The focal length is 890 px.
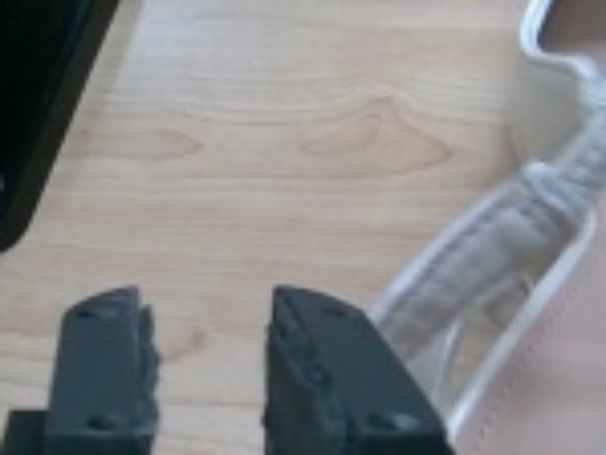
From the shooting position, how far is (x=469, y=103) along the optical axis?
0.241 m

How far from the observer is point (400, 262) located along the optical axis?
218 mm

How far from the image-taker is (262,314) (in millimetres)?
216

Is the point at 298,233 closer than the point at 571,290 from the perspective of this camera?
No

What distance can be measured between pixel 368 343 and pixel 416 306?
8.4 cm

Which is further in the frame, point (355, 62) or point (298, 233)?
point (355, 62)

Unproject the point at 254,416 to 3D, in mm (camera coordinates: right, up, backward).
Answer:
(-11, -43, -201)

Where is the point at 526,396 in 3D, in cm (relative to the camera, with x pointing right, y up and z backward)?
(4.2, -3.3, -17.7)

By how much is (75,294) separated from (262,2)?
0.109 metres

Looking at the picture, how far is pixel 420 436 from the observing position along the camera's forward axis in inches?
3.06

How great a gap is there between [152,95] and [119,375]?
19.2 centimetres

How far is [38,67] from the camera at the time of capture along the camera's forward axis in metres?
0.266

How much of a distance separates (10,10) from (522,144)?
166 millimetres

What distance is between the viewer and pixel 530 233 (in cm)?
17.9

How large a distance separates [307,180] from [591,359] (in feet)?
0.286

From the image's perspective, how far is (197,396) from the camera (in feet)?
0.678

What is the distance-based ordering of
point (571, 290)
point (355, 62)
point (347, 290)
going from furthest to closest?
point (355, 62) > point (347, 290) > point (571, 290)

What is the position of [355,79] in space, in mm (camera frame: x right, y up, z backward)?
(13, 40, -254)

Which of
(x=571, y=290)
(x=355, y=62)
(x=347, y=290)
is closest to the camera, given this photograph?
(x=571, y=290)

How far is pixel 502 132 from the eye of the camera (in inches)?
9.18

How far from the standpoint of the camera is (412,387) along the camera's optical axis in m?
0.085

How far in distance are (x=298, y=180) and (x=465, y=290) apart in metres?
0.071

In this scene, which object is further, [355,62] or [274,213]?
[355,62]
